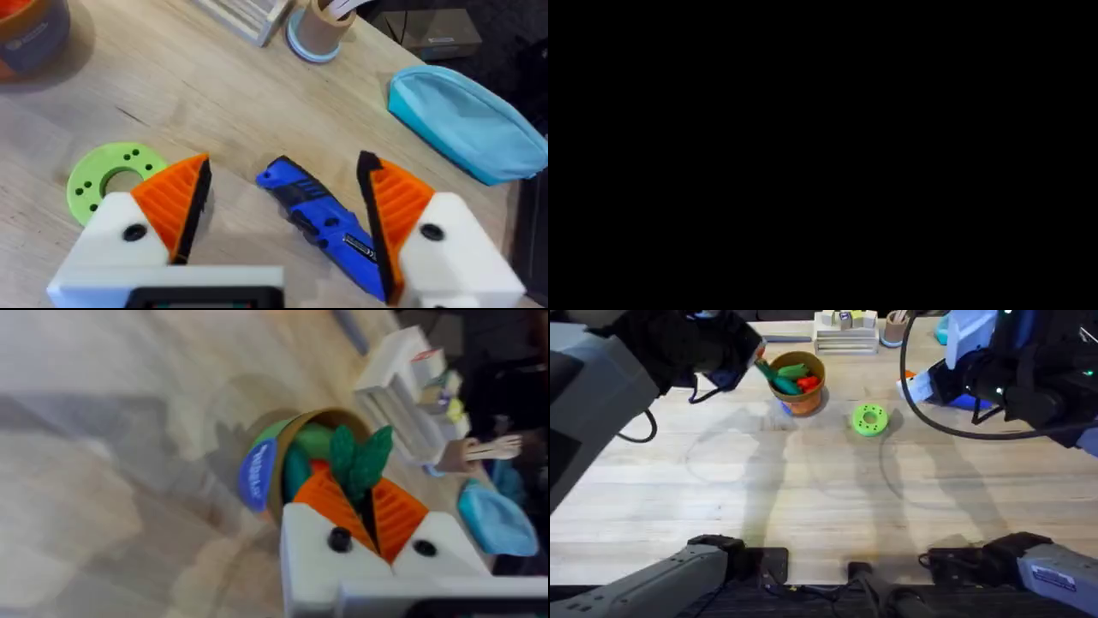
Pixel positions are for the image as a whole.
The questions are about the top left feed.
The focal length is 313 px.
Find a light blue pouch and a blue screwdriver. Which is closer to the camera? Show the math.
Light blue pouch: at (468, 119), depth ≈ 40.8 cm
Blue screwdriver: at (321, 217), depth ≈ 32.2 cm
Depths: 32.2 < 40.8
Closer to the camera: blue screwdriver
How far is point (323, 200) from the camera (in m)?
0.33
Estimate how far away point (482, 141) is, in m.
0.41
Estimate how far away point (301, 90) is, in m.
0.41
